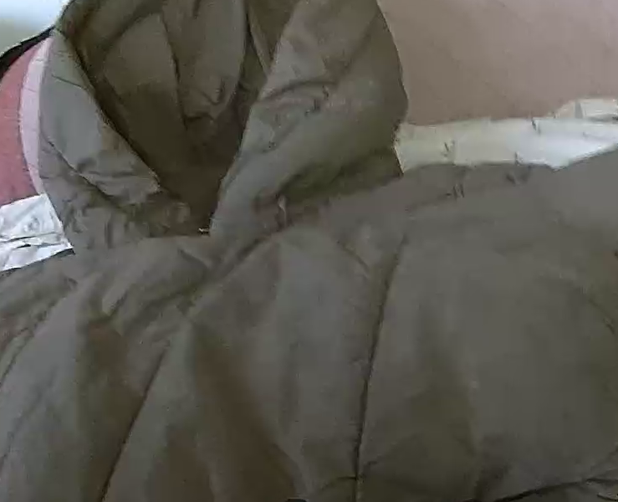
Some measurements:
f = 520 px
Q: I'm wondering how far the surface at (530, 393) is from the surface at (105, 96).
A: around 37.2 centimetres
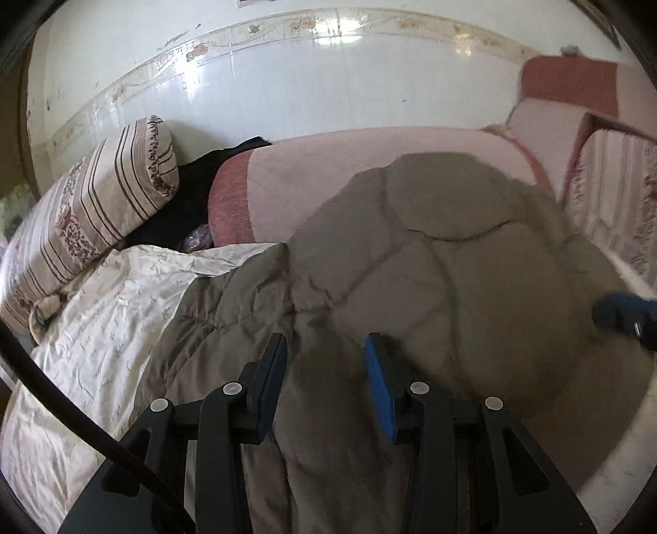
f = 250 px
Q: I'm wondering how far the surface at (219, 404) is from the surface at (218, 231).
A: around 43.6 centimetres
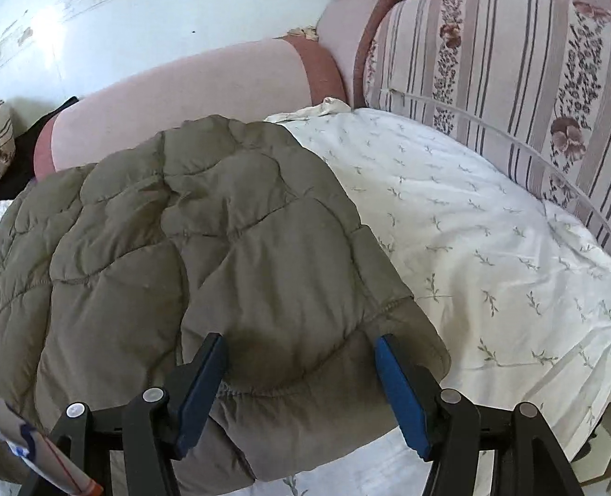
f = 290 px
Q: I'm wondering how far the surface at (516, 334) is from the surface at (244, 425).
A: around 20.4 centimetres
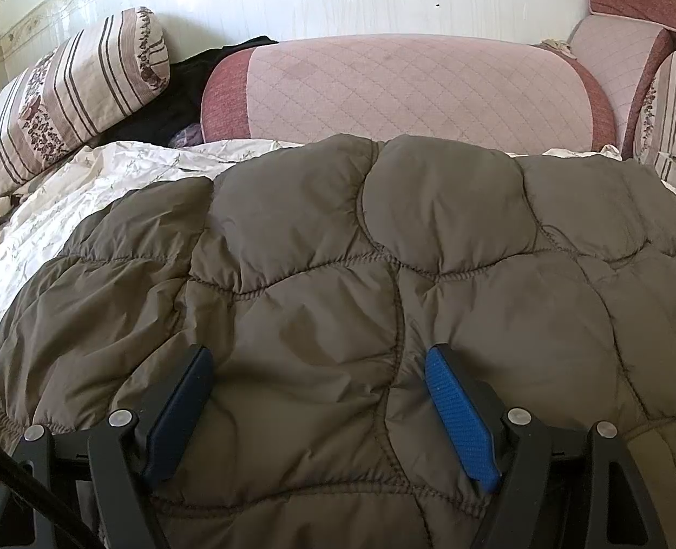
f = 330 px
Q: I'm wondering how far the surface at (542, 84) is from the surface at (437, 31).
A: around 32.1 centimetres
